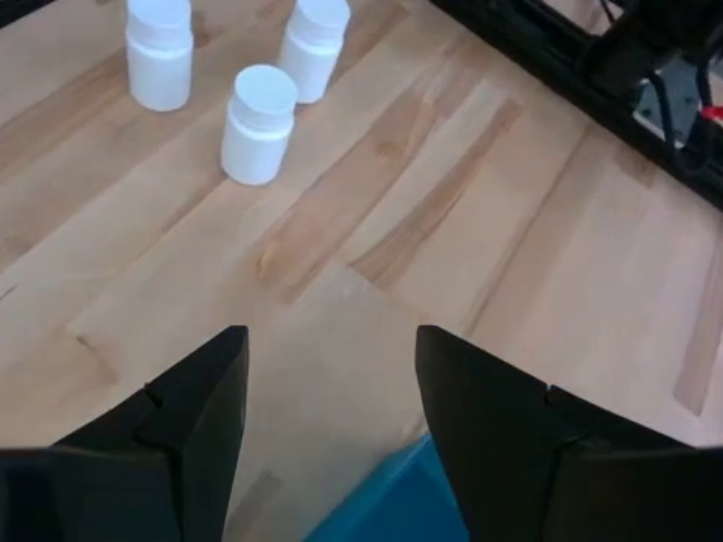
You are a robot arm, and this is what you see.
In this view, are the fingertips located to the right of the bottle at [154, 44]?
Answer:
yes
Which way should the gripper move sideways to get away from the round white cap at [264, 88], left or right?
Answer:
right
